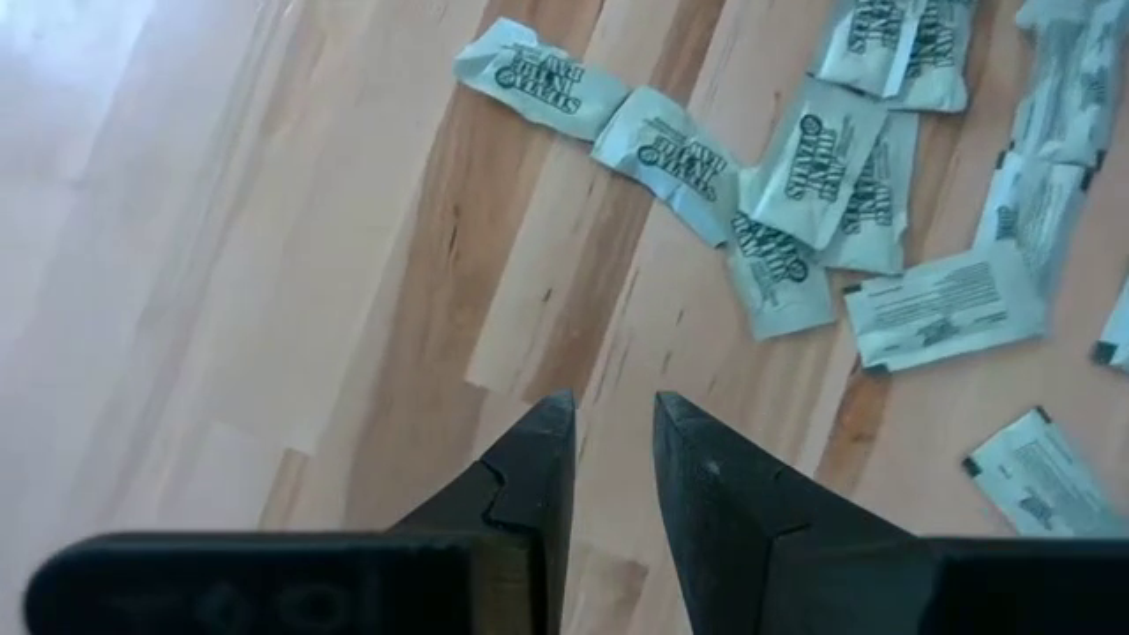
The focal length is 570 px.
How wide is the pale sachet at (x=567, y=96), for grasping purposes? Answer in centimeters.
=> 3.0 cm
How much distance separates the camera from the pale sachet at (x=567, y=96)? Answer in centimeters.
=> 21.7 cm
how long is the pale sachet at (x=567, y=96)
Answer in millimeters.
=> 61 mm
